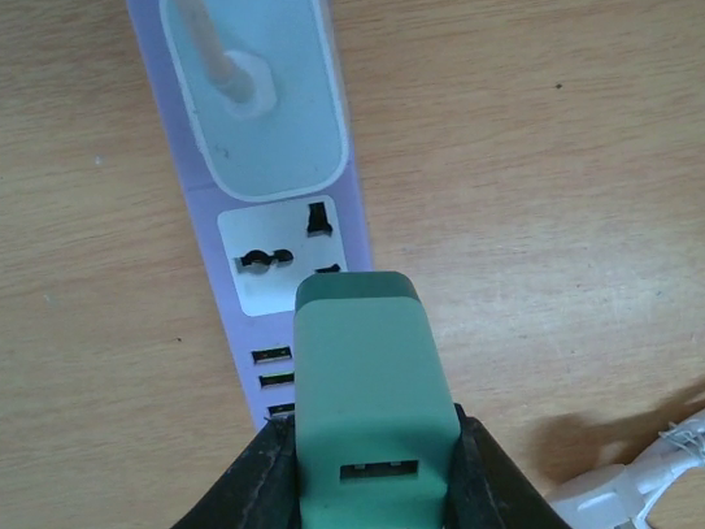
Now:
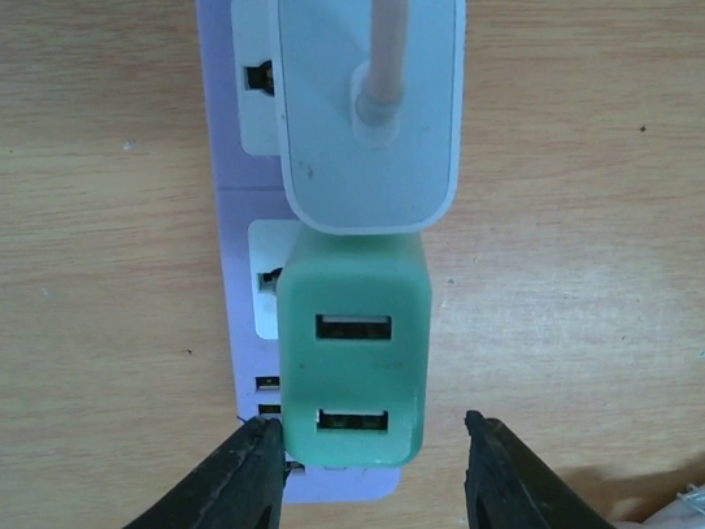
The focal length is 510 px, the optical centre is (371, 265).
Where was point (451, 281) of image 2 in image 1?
[403, 249]
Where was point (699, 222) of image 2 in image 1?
[630, 167]
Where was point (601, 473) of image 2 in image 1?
[582, 420]
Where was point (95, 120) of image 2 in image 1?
[68, 141]
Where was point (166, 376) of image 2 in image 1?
[162, 364]
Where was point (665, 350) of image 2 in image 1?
[621, 293]
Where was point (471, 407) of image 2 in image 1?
[445, 366]
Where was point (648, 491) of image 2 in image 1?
[632, 433]
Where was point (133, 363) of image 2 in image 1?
[131, 355]
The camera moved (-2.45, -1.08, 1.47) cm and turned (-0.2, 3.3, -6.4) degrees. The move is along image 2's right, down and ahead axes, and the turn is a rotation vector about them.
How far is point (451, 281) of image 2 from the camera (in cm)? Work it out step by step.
In image 1: (403, 249)
Lens distortion: small
Corrected for the turn = (403, 249) rotated by (0.2, -3.3, 6.4) degrees = (375, 249)
Shift in x = 375 - 451 = -76 px
Pixels from centre = 375 - 371 = 4 px
Depth = (focal length * move right - pixels from centre * move ahead) / shift = (510 * (-2.45) - 4 * 1.47) / (-76) = (-1249.5 - 5.88) / (-76) = -1255.38 / (-76) = 16.5 cm
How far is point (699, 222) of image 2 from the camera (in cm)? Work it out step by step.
In image 1: (630, 167)
Lens distortion: small
Corrected for the turn = (630, 167) rotated by (0.2, -3.3, 6.4) degrees = (603, 195)
Shift in x = 603 - 699 = -96 px
Pixels from centre = 603 - 371 = 232 px
Depth = (focal length * move right - pixels from centre * move ahead) / shift = (510 * (-2.45) - 232 * 1.47) / (-96) = (-1249.5 - 341.04) / (-96) = -1590.54 / (-96) = 16.6 cm
